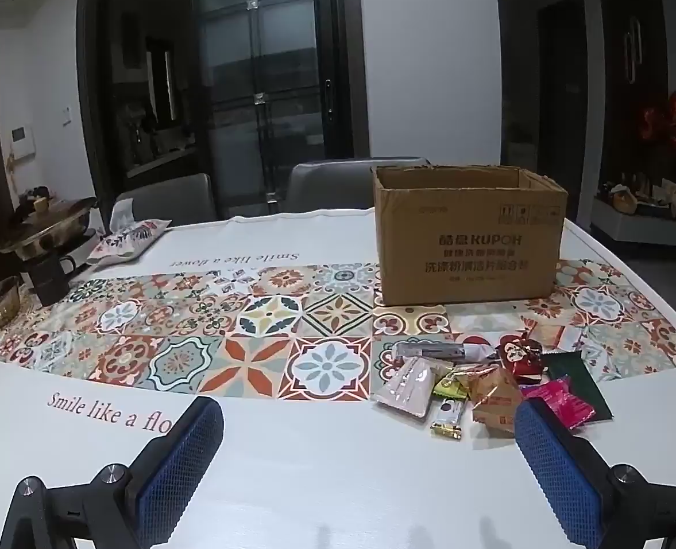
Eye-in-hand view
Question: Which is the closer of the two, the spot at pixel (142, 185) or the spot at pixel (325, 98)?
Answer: the spot at pixel (325, 98)

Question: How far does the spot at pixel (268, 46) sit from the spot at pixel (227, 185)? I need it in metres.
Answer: ~0.74 meters

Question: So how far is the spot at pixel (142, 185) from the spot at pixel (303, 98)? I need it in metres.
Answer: ~1.32 meters

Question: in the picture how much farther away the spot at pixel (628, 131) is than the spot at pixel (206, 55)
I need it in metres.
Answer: ~0.35 meters

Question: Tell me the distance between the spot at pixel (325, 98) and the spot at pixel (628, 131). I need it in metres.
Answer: ~2.20 meters

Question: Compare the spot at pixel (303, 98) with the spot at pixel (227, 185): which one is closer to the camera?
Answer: the spot at pixel (303, 98)

